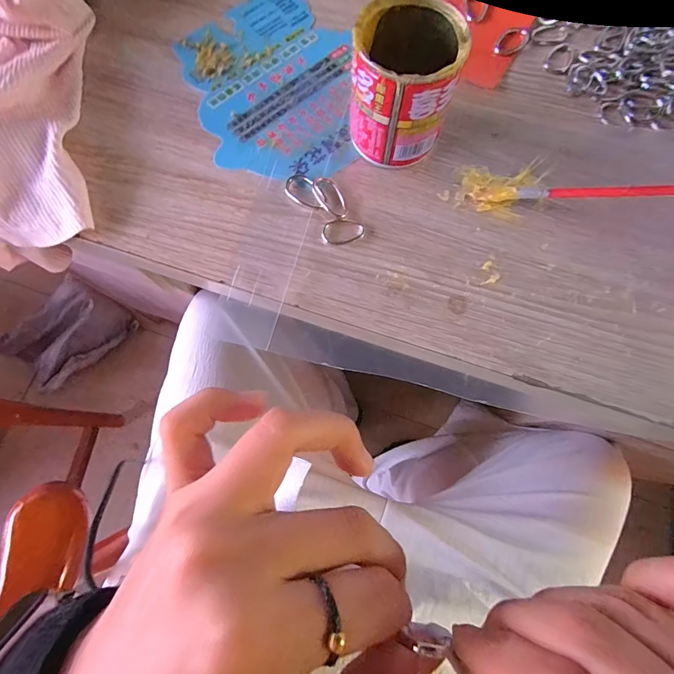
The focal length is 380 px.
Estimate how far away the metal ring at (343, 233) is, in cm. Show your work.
Edges: (320, 235), (364, 227)
Real size ≈ 3.0 cm
Size in the image = √((364 - 320)² + (235 - 227)²) = 45 px
Distance = focal length · real size / size in the image = 380 · 3.0 / 45 = 25.3 cm
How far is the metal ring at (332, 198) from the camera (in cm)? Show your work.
Edges: (319, 177), (339, 218)
Real size ≈ 3.1 cm
Size in the image = √((339 - 319)² + (218 - 177)²) = 46 px
Distance = focal length · real size / size in the image = 380 · 3.1 / 46 = 25.6 cm
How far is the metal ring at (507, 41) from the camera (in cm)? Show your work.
Edges: (522, 28), (501, 56)
Real size ≈ 2.7 cm
Size in the image = √((522 - 501)² + (56 - 28)²) = 35 px
Distance = focal length · real size / size in the image = 380 · 2.7 / 35 = 29.3 cm
